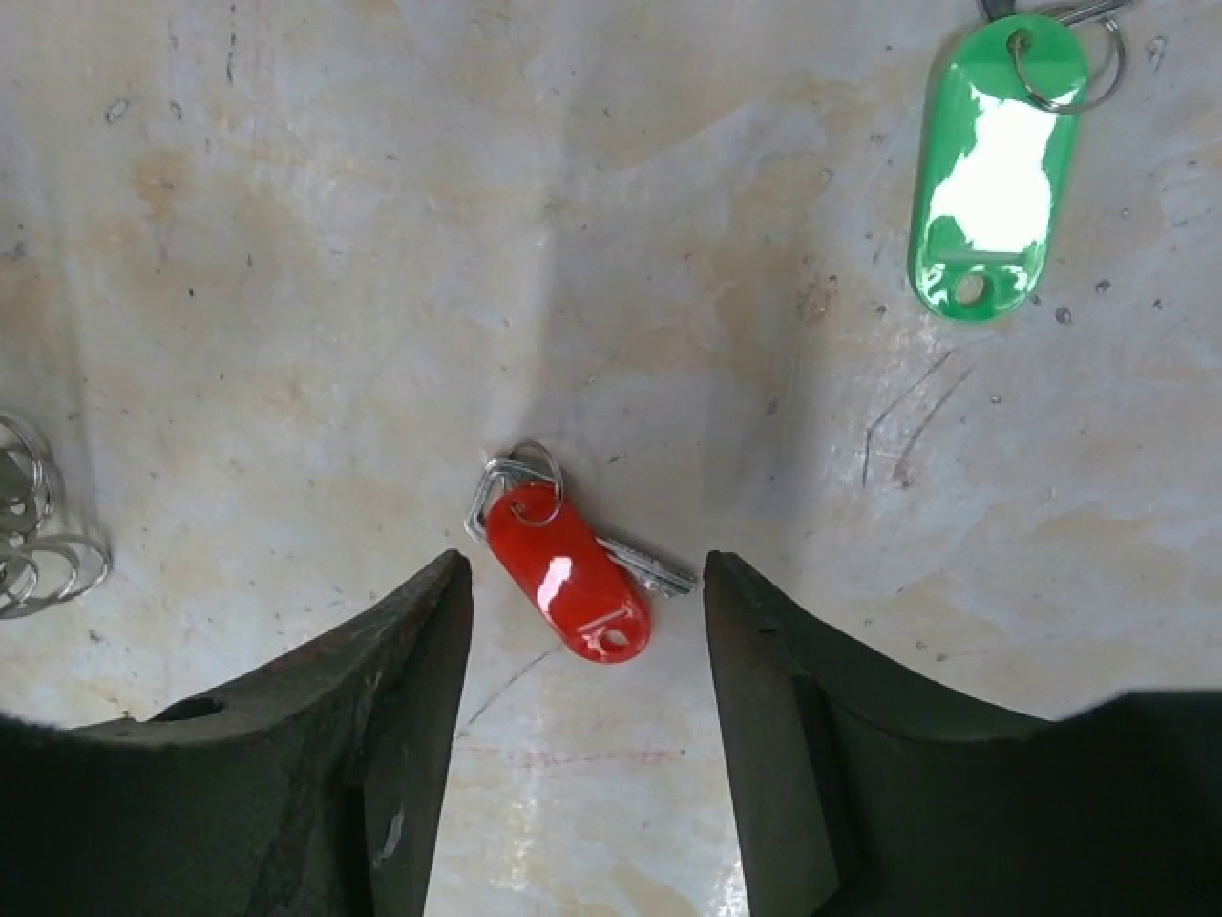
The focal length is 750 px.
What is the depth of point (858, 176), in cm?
13.1
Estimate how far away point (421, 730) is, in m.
0.103
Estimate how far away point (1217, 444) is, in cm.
13.8
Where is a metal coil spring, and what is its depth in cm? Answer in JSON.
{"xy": [31, 486], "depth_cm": 18.5}
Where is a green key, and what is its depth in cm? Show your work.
Position in the image: (999, 153)
Opposite edges: (925, 151), (1063, 182)
Apparent span = √((1063 − 925)² + (182 − 151)²) = 141 px
Actual span ≈ 2.3 cm
Distance from the camera = focal length × actual span ÷ apparent span = 750 × 2.3 ÷ 141 = 12.2 cm
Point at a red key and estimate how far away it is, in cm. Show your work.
Position in the image: (587, 597)
Opposite edges: (506, 495), (634, 657)
Apparent span = √((634 − 506)² + (657 − 495)²) = 206 px
Actual span ≈ 4.6 cm
Distance from the camera = focal length × actual span ÷ apparent span = 750 × 4.6 ÷ 206 = 16.7 cm
